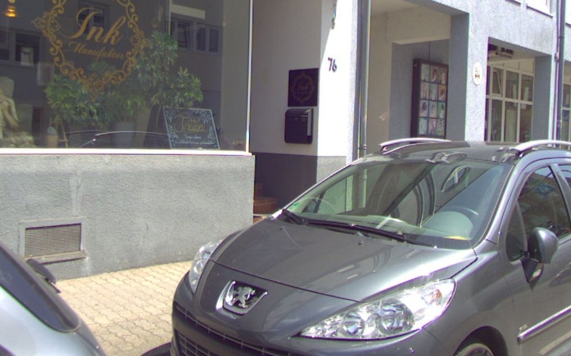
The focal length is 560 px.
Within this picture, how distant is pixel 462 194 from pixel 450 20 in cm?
671

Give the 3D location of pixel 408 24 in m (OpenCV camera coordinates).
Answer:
(2.44, -2.97, 11.59)

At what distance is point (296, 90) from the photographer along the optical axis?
775 cm

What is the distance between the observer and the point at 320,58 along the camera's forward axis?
24.6 feet

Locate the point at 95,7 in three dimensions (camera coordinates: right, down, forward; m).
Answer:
(-1.78, -1.55, 5.01)

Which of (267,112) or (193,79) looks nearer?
(193,79)

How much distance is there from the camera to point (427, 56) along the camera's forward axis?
41.8ft

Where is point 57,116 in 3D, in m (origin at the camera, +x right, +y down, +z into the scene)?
(-2.26, -0.58, 5.26)

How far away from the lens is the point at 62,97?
503cm

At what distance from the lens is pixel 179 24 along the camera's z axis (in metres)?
9.10

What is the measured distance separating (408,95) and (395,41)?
1.20 meters

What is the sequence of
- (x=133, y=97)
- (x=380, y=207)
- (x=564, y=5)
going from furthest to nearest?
(x=564, y=5), (x=133, y=97), (x=380, y=207)

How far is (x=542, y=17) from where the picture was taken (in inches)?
507

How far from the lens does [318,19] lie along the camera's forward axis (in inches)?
294

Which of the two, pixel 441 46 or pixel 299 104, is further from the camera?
pixel 441 46

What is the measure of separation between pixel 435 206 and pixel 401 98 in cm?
815

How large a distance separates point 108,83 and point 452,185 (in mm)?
3597

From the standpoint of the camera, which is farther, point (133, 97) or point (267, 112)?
point (267, 112)

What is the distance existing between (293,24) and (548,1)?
8.26m

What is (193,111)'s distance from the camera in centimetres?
633

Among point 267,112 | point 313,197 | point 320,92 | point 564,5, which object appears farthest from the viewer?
point 564,5

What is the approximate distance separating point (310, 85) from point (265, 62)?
0.88 m

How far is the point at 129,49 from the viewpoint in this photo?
17.3 feet
